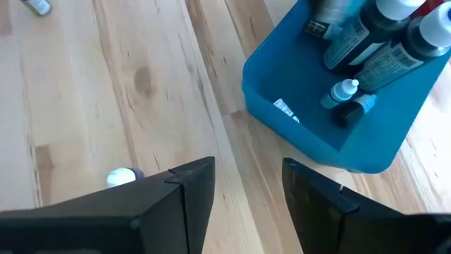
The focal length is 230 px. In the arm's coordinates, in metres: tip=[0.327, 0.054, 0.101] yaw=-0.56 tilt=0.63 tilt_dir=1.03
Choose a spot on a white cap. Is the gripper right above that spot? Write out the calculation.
White cap: pixel (435, 22)
Spot straight below the gripper: (242, 177)
Gap right in the image: about 0.125 m
Gap up in the image: about 0.097 m
Image right, in the arm's axes = (cos(yaw), sin(yaw)) = (cos(-0.56), sin(-0.56)) = (0.847, -0.531)
Image up, in the arm's axes = (-sin(yaw), cos(yaw)) = (0.531, 0.847)
Move = gap right * image right + gap up * image up = 0.125 * (0.847, -0.531) + 0.097 * (0.531, 0.847) = (0.157, 0.016) m
New position = tip + move = (0.327, 0.054) + (0.157, 0.016) = (0.484, 0.070) m
Length of the move = sqrt(0.157^2 + 0.016^2) = 0.158 m
Lined up (within 0.02 m)? 0.158 >= 0.02, so no
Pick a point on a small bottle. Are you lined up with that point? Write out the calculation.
Small bottle: pixel (343, 90)
Spot straight below the gripper: (242, 177)
Gap right in the image: about 0.086 m
Gap up in the image: about 0.072 m
Image right, in the arm's axes = (cos(yaw), sin(yaw)) = (cos(-0.56), sin(-0.56)) = (0.847, -0.531)
Image up, in the arm's axes = (-sin(yaw), cos(yaw)) = (0.531, 0.847)
Move = gap right * image right + gap up * image up = 0.086 * (0.847, -0.531) + 0.072 * (0.531, 0.847) = (0.111, 0.015) m
New position = tip + move = (0.327, 0.054) + (0.111, 0.015) = (0.438, 0.069) m
Length of the move = sqrt(0.111^2 + 0.015^2) = 0.112 m
Lined up (within 0.02 m)? 0.112 >= 0.02, so no
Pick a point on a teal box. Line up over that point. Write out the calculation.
Teal box: pixel (285, 73)
Spot straight below the gripper: (242, 177)
Gap right in the image: about 0.046 m
Gap up in the image: about 0.107 m
Image right, in the arm's axes = (cos(yaw), sin(yaw)) = (cos(-0.56), sin(-0.56)) = (0.847, -0.531)
Image up, in the arm's axes = (-sin(yaw), cos(yaw)) = (0.531, 0.847)
Move = gap right * image right + gap up * image up = 0.046 * (0.847, -0.531) + 0.107 * (0.531, 0.847) = (0.096, 0.066) m
New position = tip + move = (0.327, 0.054) + (0.096, 0.066) = (0.423, 0.120) m
Length of the move = sqrt(0.096^2 + 0.066^2) = 0.116 m
Already lined up (within 0.02 m)? 0.116 >= 0.02, so no
